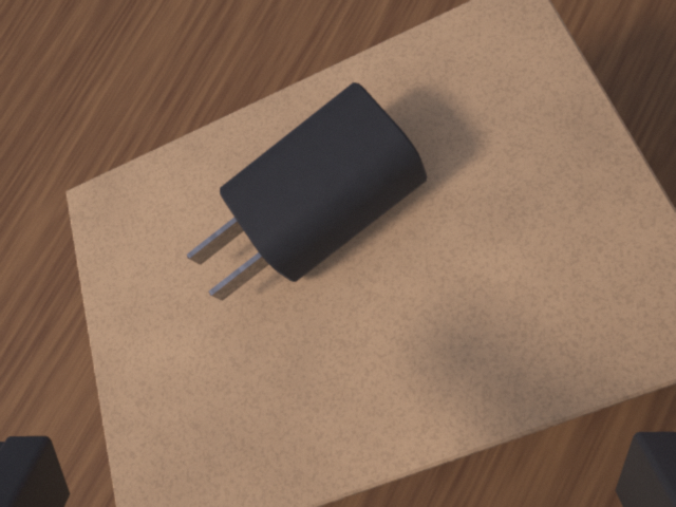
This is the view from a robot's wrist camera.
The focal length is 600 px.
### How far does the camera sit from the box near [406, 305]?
15.3 cm

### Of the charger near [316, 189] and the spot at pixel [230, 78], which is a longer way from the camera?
The spot at pixel [230, 78]

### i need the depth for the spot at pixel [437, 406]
14.3 cm

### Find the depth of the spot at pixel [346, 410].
14.9 cm

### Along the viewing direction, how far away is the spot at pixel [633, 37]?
23.8 cm

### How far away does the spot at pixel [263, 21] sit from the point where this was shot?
29.3 cm

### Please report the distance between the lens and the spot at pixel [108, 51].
31.7 cm

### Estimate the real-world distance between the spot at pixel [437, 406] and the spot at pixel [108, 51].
26.9 cm

